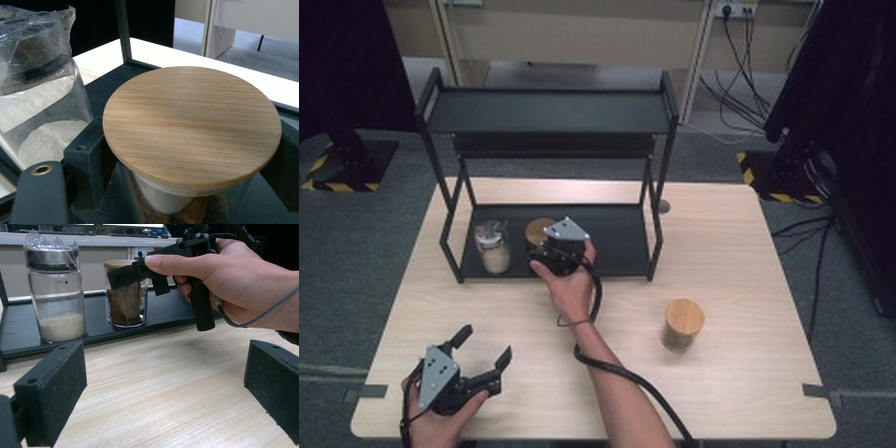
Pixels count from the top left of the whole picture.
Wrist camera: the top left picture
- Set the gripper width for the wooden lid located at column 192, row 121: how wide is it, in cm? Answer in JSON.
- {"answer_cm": 5.4}
